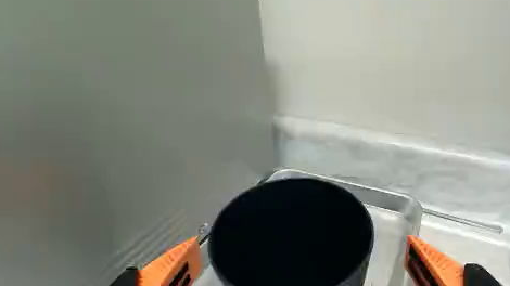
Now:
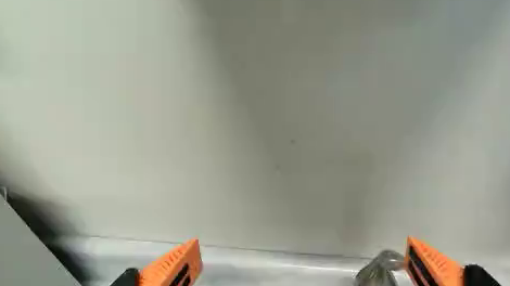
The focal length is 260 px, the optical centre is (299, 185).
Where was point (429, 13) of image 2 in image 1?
out of view
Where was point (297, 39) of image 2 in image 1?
out of view
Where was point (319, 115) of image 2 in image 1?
out of view
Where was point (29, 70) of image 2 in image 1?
out of view
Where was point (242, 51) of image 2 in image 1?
out of view
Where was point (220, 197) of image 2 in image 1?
[494, 58]
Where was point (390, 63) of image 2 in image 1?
out of view
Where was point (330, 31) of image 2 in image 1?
out of view
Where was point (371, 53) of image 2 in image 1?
out of view
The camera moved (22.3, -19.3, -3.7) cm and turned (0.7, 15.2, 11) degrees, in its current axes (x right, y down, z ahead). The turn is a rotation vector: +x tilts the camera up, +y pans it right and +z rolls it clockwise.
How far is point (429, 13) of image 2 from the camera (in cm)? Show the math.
In image 1: out of view, so can't triangulate
Depth by eye ≈ 21.8 cm
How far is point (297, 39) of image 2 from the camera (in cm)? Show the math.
In image 1: out of view, so can't triangulate
Depth by eye ≈ 24.2 cm
